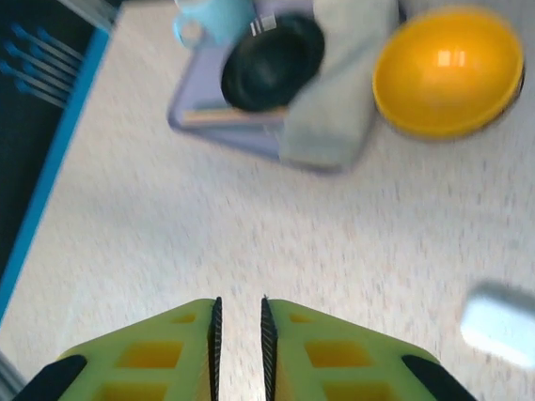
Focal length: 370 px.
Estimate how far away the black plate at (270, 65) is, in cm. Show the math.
True size ≈ 14.7 cm
Edges: (233, 106), (312, 19)
Size in the image = √((312 - 233)² + (106 - 19)²) = 118 px
Distance = focal length × true size / size in the image = 370 × 14.7 / 118 = 46.1 cm
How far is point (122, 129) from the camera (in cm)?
64.3
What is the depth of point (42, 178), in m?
0.76
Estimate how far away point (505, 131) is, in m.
0.34
